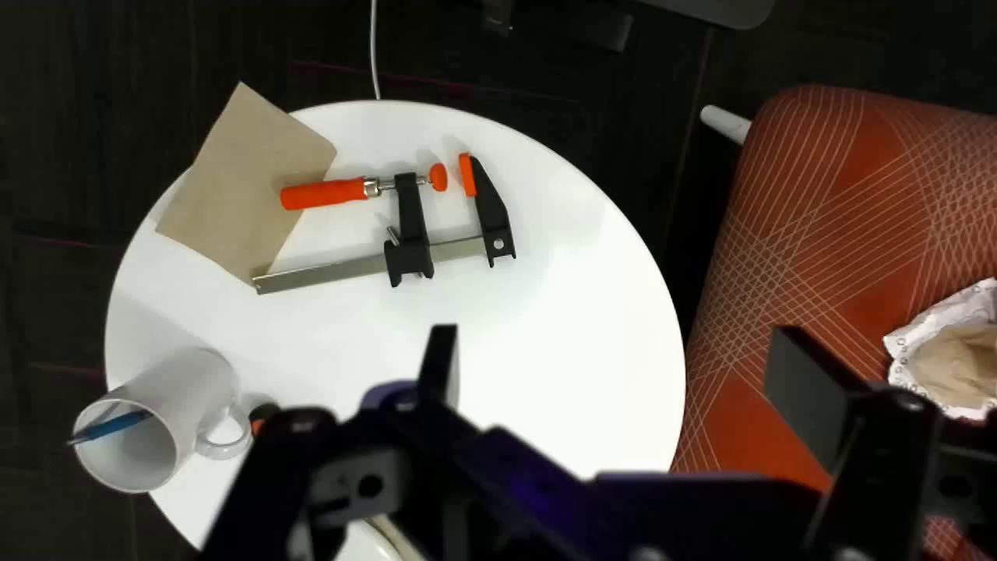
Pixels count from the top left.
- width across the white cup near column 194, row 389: 8.5 centimetres
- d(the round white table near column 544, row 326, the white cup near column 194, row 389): 33.6 centimetres
